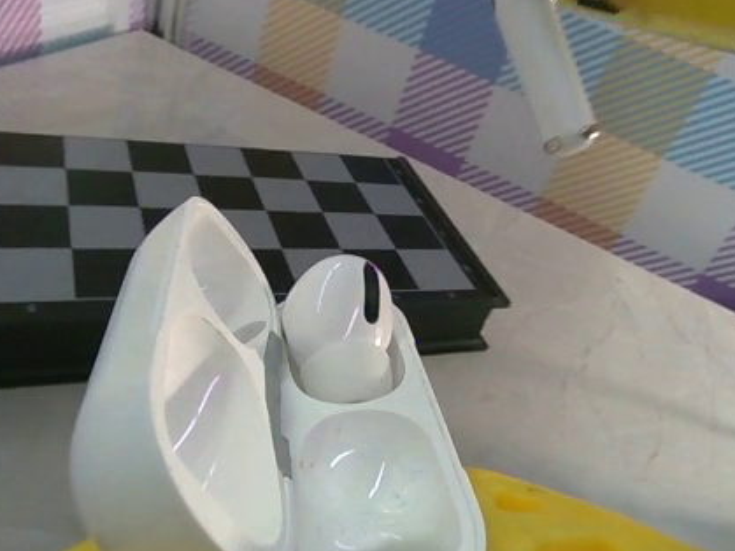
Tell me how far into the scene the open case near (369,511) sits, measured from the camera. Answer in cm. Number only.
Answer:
7.1
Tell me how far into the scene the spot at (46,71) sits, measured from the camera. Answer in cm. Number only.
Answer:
59.8
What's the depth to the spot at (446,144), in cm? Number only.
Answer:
73.0
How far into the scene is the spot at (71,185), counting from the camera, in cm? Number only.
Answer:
41.1
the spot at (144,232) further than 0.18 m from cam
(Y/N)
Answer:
Y
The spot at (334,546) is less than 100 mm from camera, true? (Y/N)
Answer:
Y
